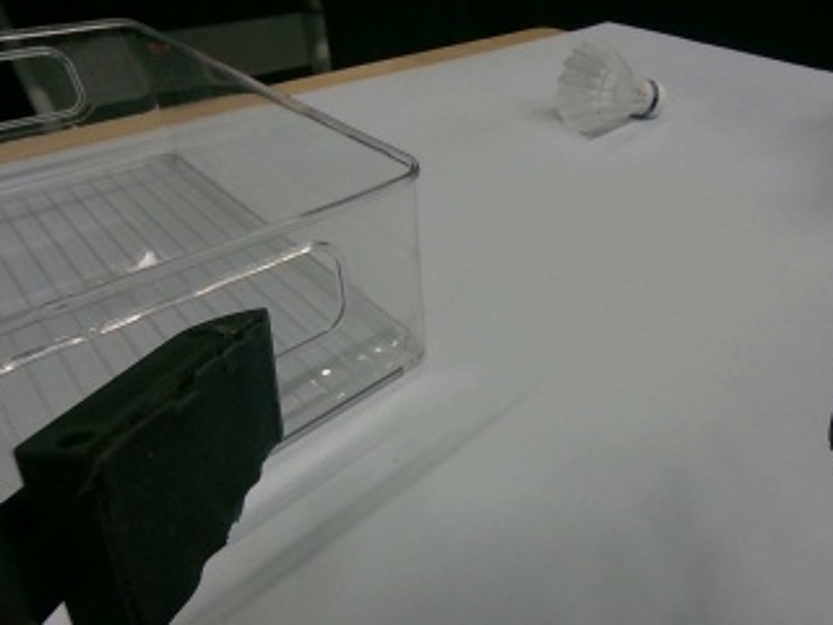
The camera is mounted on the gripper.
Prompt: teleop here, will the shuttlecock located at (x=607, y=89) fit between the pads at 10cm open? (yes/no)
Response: yes

